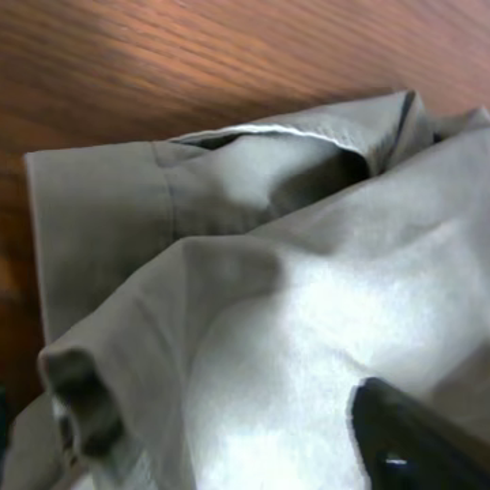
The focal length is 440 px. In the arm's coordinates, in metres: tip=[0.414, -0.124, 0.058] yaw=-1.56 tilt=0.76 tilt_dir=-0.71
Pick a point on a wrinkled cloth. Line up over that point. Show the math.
Wrinkled cloth: at (286, 256)
Where the gripper would land: (110, 373)
Error right in the image ≈ 0.069 m
Error up in the image ≈ 0.036 m
Image right, in the arm's axes = (cos(yaw), sin(yaw)) = (cos(-1.56), sin(-1.56)) = (0.011, -1.000)
Image up, in the arm's axes = (-sin(yaw), cos(yaw)) = (1.000, 0.011)
Move = error right * image right + error up * image up = 0.069 * (0.011, -1.000) + 0.036 * (1.000, 0.011) = (0.037, -0.069) m
Goal = tip + move = (0.414, -0.124) + (0.037, -0.069) = (0.451, -0.193) m
Distance to move = sqrt(0.037^2 + (-0.069)^2) = 0.078 m
Lined up already (within 0.02 m)? 0.078 >= 0.02, so no
